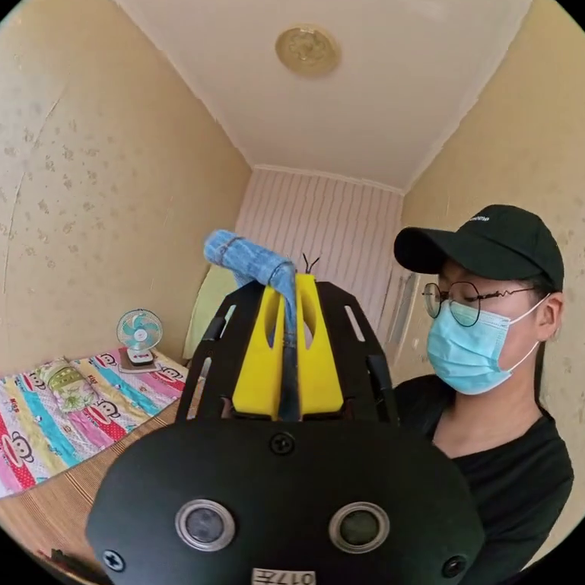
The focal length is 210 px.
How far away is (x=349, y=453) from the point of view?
0.046m

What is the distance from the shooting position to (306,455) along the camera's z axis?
0.046 metres

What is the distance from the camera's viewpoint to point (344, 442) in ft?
0.160

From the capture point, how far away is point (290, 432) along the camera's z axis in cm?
5.1

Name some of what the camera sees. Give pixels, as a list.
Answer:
- colourful cartoon bedsheet (15, 421)
- blue pants (247, 262)
- small fan (138, 334)

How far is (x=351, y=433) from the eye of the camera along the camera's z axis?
0.051 m
